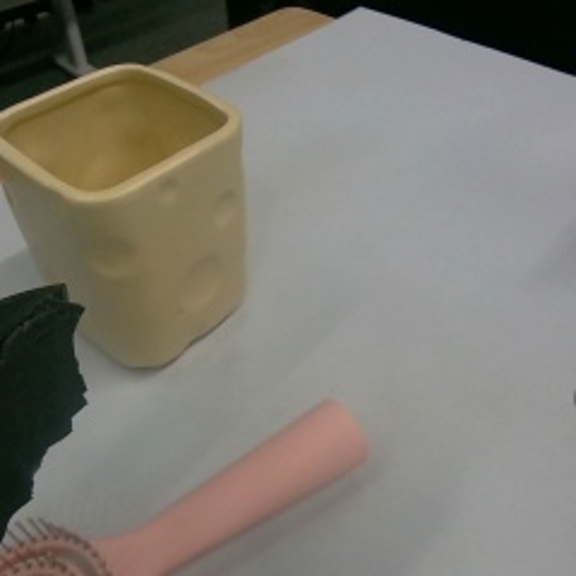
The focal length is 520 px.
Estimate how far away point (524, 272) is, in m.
0.309
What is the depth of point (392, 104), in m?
0.436
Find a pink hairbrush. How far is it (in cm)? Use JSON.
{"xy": [315, 450], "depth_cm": 20.5}
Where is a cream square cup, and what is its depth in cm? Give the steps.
Location: (114, 150)
Edge pixels: (87, 74), (199, 334)
Apparent span = sqrt((199 - 87)**2 + (334 - 74)**2) = 283 px
True span ~ 12.9 cm
Depth = focal length * true span / apparent span = 520 * 12.9 / 283 = 23.7 cm
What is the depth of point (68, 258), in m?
0.209
